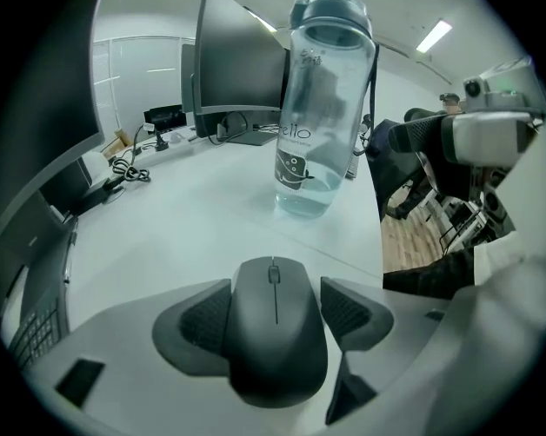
[request] Pixel (269, 128) is further than pixel (373, 197) by how much, in centimeters? Use a full sentence.
[reply] The camera's distance to pixel (269, 128) is greater than its distance to pixel (373, 197) by 44.3 cm.
[request] What is the depth value of pixel (182, 242), in centimeters? Use a full sentence.
[reply] In camera coordinates, pixel (182, 242) has a depth of 12.9 cm.
[request] Could you estimate how far pixel (186, 258) is from the camera, in centimeters? Use a full sentence.
[reply] Pixel (186, 258) appears at a camera distance of 11.7 cm.
[request] What's the z-distance of pixel (184, 277) from the camera, in centimeters? Use a full sentence.
[reply] Relative to the camera, pixel (184, 277) sits at a depth of 10.3 cm.
